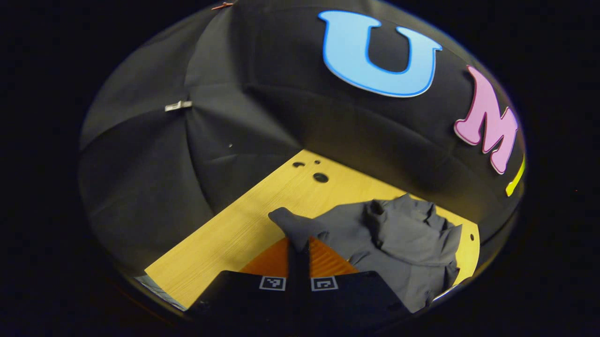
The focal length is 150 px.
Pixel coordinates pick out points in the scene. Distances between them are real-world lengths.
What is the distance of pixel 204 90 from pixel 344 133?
548mm

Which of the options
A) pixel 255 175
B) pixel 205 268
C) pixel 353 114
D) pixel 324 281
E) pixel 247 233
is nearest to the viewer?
pixel 324 281

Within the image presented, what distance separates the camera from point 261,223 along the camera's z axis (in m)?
0.32

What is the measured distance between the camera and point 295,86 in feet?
1.31

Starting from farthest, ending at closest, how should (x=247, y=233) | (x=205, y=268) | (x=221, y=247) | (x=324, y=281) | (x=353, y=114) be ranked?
(x=353, y=114) → (x=247, y=233) → (x=221, y=247) → (x=205, y=268) → (x=324, y=281)

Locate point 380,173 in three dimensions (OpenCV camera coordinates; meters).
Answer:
(0.303, 0.007, 0.503)

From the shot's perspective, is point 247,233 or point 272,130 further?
point 272,130

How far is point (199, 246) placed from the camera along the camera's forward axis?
23.1 centimetres

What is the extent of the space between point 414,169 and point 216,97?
768 millimetres

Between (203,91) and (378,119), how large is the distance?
2.003ft

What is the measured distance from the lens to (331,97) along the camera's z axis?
379mm

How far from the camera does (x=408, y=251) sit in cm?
25.3

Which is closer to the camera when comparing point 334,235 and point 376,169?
point 334,235

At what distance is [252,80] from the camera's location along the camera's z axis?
0.43 metres

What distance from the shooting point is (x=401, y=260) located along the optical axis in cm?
23.8

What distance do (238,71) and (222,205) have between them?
27.03 inches

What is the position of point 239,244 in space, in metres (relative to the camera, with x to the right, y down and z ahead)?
(-0.127, 0.172, 0.265)

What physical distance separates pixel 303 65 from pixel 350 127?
26.3cm

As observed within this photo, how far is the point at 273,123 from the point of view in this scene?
55.9cm

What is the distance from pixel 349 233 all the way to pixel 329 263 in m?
0.26

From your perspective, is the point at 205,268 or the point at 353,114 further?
the point at 353,114

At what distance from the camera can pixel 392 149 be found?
400mm

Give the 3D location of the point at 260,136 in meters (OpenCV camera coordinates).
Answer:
(-0.160, -0.164, 0.584)
